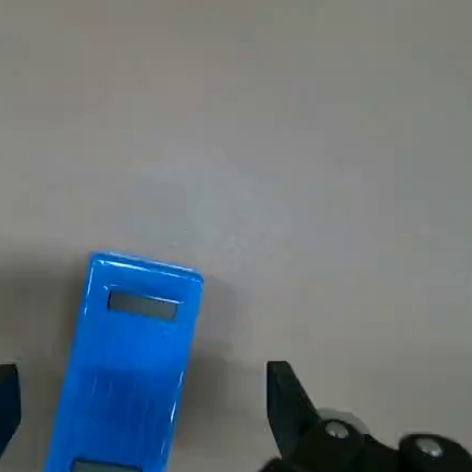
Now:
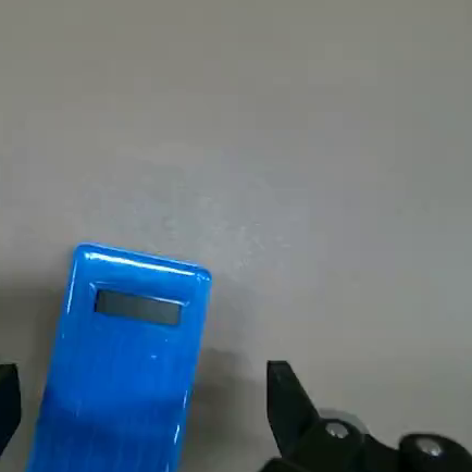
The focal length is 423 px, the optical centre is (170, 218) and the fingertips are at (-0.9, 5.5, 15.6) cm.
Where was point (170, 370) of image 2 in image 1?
[166, 357]
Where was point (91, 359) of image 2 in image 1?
[104, 348]
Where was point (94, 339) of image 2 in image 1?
[106, 332]
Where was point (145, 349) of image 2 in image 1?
[147, 340]
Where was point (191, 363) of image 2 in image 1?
[185, 351]
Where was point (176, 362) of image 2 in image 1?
[172, 351]
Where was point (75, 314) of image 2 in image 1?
[91, 312]
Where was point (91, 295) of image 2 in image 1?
[105, 295]
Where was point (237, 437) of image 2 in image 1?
[229, 413]
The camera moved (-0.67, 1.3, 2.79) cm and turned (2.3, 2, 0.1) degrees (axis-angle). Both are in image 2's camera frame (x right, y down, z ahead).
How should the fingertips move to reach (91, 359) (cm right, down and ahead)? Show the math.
Same point in image 1: (104, 348)
Lens distortion: small
Without the rotation = (104, 348) rotated by (-2.3, -2, -0.1) degrees = (88, 368)
Disparity in y = 368 − 359 = 9 px, too small to triangulate
Depth by eye ≈ 14.7 cm
Right of the camera = (x − centre x) × depth ÷ focal length = (91 − 170) × 14.7 ÷ 423 = -2.7 cm
Down from the camera = (y − centre y) × depth ÷ focal length = (359 − 218) × 14.7 ÷ 423 = 4.9 cm
Offset = (right, down, depth) − fingertips = (-2.7, 4.9, 14.7) − (-0.9, 5.5, 15.6) = (-1.8, -0.6, -0.9) cm
Between the fingers? yes
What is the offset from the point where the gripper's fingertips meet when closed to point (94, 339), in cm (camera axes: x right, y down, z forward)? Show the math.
Same point in image 1: (106, 332)
Lens distortion: small
Without the rotation = (106, 332) rotated by (-2.3, -2, -0.1) degrees = (90, 351)
Disparity in y = 351 − 339 = 12 px
Pixels from centre = 351 − 218 = 133 px
Depth = (focal length × move down − pixels from centre × move ahead) ÷ disparity = (423 × 1.3 − 133 × 2.79) ÷ 12 = (549.9 − 371.07) ÷ 12 = 178.83 ÷ 12 = 14.9 cm
Right of the camera = (x − centre x) × depth ÷ focal length = (94 − 170) × 14.9 ÷ 423 = -2.7 cm
Down from the camera = (y − centre y) × depth ÷ focal length = (339 − 218) × 14.9 ÷ 423 = 4.3 cm
Offset = (right, down, depth) − fingertips = (-2.7, 4.3, 14.9) − (-0.9, 5.5, 15.6) = (-1.8, -1.2, -0.7) cm
Between the fingers? maybe
